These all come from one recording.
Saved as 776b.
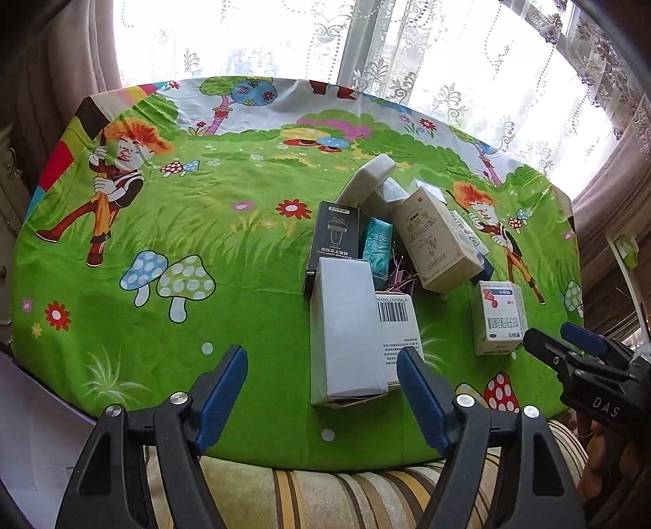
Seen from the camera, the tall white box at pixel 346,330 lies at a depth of 137 millimeters.
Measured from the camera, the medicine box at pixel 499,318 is 192 millimeters away.
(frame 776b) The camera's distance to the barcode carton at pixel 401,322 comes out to 174 millimeters.
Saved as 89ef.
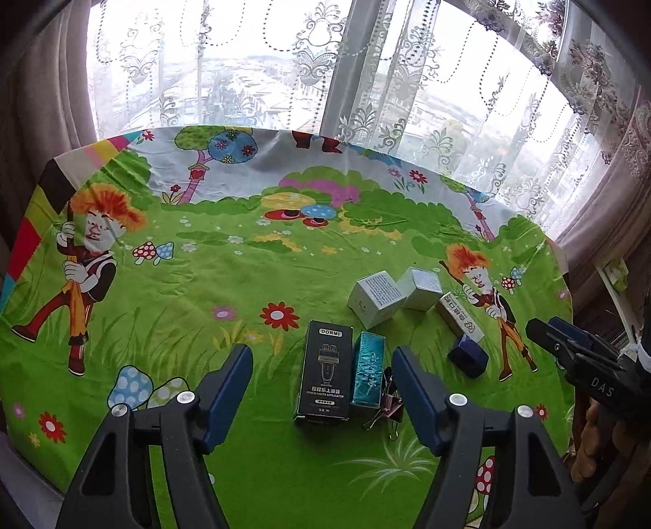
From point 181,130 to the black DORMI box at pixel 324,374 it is 530 millimeters.
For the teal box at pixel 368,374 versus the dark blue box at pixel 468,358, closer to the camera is the teal box.
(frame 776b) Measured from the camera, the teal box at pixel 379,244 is 222 millimeters away.
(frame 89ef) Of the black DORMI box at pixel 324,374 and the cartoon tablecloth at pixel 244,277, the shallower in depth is the black DORMI box.
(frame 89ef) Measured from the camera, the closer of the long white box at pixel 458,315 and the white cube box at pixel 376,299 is the white cube box.
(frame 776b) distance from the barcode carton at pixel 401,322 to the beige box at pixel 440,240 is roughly 90 millimeters
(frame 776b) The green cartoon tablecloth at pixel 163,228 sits 230 millimeters from the camera.
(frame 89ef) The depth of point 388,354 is 250 millimeters.
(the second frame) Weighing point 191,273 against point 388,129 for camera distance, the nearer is point 191,273.
